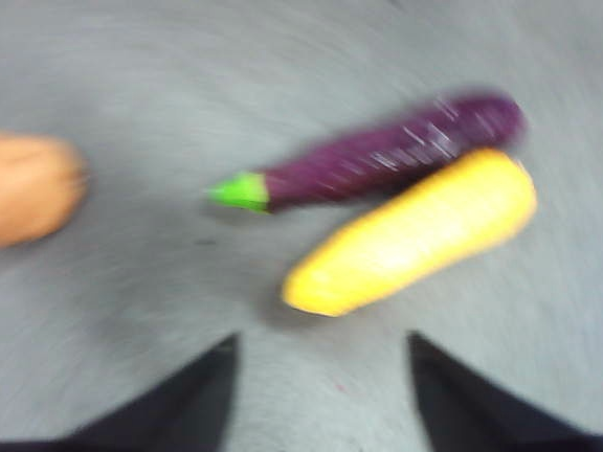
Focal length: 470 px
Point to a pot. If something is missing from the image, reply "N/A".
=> N/A
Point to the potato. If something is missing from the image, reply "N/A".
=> (23,187)
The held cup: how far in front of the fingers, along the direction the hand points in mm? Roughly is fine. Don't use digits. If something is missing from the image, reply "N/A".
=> N/A
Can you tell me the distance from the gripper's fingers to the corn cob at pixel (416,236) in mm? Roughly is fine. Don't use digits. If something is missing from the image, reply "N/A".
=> One hundred nineteen millimetres.
